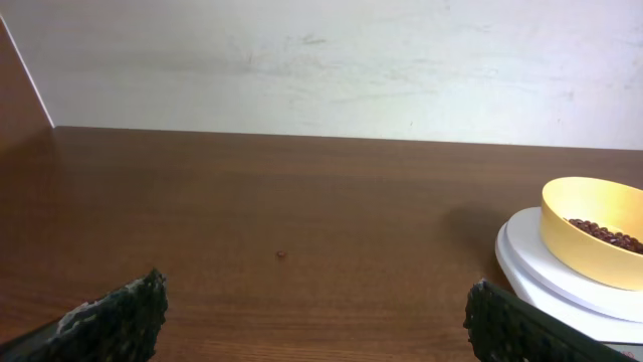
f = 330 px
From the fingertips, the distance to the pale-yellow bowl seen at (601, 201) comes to 0.37 meters.
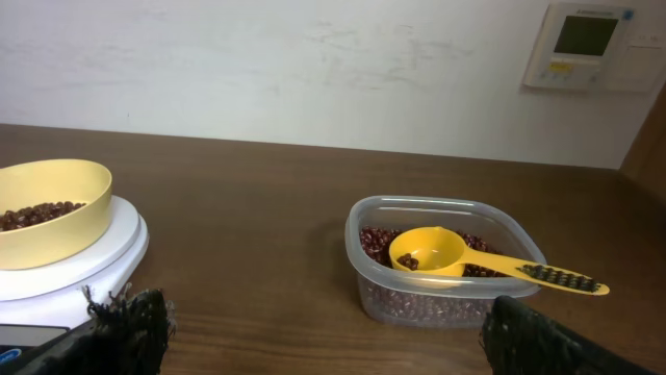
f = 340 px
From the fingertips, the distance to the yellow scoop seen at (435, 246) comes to 0.24 meters.
